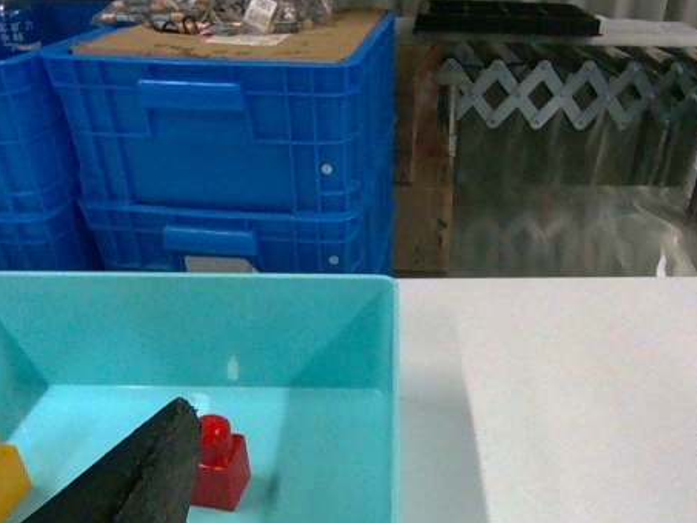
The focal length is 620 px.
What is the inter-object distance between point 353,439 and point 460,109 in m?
1.151

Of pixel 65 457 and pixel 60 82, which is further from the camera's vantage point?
pixel 60 82

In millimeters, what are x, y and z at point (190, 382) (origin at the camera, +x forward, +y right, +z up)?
(487, -122, -94)

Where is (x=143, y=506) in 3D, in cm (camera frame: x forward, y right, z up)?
(7.9, -2.6, -3.1)

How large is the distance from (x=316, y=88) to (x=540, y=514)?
1.374ft

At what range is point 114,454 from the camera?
0.281 ft

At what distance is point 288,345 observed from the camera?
1.522ft

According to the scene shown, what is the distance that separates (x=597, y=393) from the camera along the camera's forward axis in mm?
476

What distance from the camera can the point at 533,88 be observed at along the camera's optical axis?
1467 millimetres

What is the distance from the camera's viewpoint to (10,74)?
609 mm

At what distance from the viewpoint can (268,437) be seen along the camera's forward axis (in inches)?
17.27

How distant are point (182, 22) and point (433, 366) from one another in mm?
544

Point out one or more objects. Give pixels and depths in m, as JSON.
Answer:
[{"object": "expandable roller conveyor", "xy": [603, 83], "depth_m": 1.452}]

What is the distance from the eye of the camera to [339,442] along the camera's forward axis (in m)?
0.432

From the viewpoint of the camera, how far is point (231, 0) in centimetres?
79.8

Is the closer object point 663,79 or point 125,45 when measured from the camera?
point 125,45

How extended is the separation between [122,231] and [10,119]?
5.98 inches
